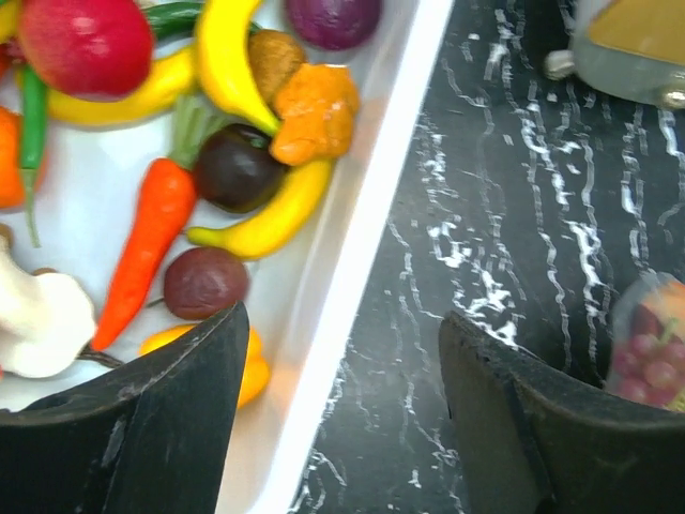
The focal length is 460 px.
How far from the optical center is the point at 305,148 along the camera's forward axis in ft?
1.04

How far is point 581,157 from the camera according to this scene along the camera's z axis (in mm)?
422

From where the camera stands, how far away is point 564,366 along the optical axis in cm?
42.0

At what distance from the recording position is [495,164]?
0.41 meters

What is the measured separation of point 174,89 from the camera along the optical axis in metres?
0.33

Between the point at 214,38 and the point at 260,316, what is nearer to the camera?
the point at 214,38

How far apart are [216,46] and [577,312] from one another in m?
0.37

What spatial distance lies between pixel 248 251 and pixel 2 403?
18.4cm

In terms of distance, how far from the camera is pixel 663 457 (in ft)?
0.15

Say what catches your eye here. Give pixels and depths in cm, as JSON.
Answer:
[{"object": "table", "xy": [502, 213], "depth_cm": 41.0}]

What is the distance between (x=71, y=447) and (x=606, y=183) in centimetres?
47.2

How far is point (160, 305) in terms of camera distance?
35.3 centimetres

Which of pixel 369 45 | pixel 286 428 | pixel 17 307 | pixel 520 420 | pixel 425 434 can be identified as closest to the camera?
pixel 520 420

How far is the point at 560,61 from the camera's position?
0.39 m

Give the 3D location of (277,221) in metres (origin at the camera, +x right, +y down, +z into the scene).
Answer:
(-0.047, -0.026, 0.340)

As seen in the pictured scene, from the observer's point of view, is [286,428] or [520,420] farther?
[286,428]

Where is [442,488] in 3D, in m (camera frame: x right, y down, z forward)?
(0.088, 0.204, 0.402)

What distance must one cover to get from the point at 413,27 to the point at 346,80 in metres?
0.10
